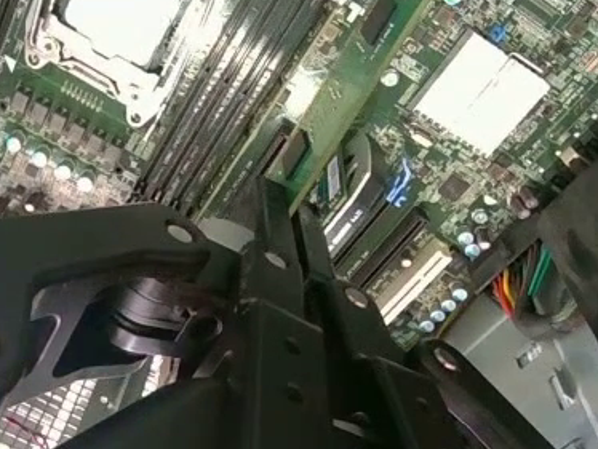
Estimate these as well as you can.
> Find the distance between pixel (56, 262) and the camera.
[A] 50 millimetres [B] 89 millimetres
B
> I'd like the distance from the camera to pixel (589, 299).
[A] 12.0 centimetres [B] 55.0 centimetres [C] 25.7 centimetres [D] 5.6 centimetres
C
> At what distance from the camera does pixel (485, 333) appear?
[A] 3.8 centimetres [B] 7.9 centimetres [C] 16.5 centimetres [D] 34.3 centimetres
D
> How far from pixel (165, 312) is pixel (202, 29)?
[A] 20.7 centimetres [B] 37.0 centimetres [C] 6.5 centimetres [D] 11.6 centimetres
A
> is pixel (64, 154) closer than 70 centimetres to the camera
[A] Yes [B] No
A
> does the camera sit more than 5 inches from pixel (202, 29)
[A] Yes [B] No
A
